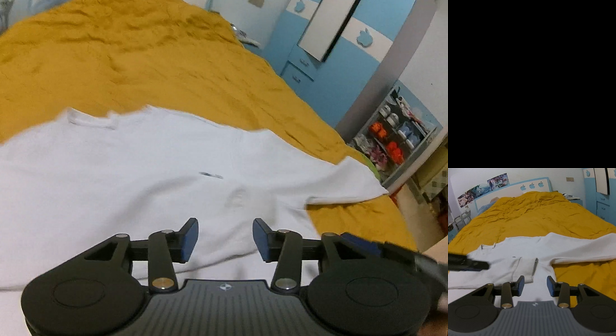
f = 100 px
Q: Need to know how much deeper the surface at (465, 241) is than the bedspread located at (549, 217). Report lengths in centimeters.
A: 10.9 cm
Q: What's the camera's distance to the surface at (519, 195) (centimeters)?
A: 162.3 cm
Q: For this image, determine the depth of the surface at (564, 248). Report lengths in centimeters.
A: 28.8 cm
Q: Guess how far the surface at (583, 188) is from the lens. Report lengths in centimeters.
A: 147.1 cm
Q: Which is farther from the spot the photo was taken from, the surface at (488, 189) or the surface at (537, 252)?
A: The surface at (488, 189)
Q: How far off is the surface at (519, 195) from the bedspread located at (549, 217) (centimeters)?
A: 137.5 cm
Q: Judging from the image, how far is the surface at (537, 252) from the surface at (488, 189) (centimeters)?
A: 203.1 cm
